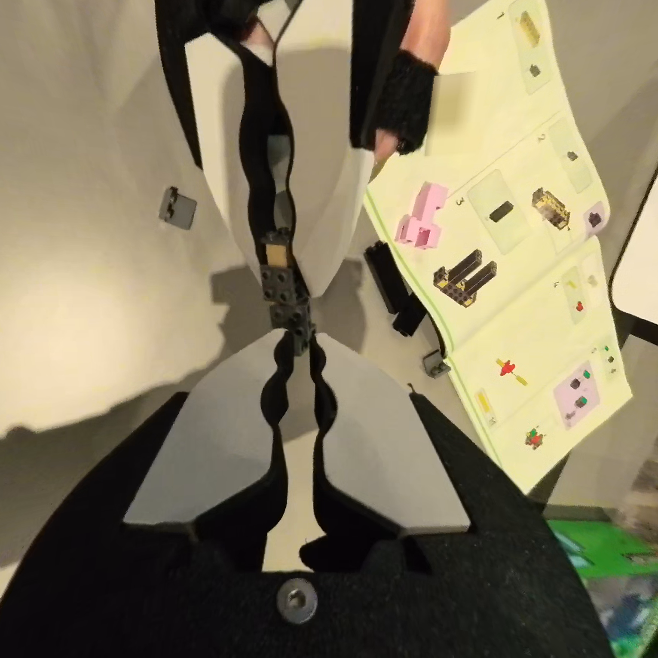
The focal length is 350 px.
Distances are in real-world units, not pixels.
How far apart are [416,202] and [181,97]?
16.1 centimetres

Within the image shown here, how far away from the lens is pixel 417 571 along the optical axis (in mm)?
57

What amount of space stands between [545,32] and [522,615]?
0.343 m

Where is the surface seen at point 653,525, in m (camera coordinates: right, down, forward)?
(1.842, 1.148, 2.043)

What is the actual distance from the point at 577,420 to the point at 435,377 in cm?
20.7

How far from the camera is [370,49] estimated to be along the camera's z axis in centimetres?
10.4

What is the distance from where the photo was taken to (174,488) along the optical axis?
0.209 feet

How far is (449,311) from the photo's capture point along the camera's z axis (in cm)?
26.4

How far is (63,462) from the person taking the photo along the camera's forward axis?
0.188 metres

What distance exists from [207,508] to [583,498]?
511mm

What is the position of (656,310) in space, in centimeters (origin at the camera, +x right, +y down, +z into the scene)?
(32.9, -1.3, 38.6)

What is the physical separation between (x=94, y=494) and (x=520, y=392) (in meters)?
0.352

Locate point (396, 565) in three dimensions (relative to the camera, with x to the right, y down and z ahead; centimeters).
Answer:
(1.1, 3.9, 5.4)

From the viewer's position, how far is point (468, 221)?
0.267 metres

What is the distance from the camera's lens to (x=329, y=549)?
0.272 m

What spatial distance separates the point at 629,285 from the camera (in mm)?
360

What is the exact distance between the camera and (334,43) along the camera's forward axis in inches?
4.26

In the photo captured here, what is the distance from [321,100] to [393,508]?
11.6cm
